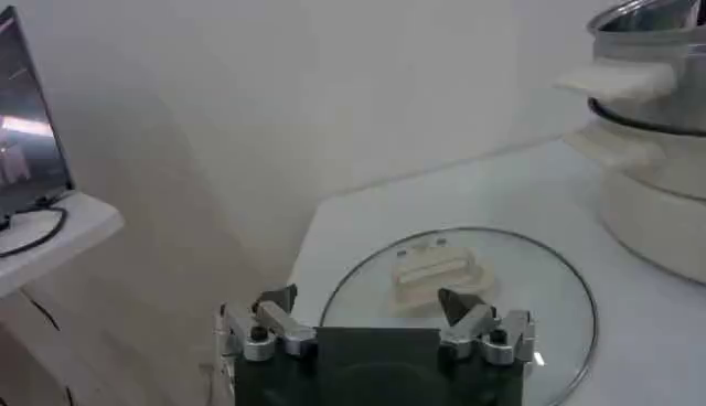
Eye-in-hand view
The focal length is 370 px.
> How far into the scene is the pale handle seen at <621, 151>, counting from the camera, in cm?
30.2 centimeters
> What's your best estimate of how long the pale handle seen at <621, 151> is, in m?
0.085 meters
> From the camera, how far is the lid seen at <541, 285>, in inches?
14.9 inches
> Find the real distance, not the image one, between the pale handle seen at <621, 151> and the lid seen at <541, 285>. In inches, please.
6.0 inches
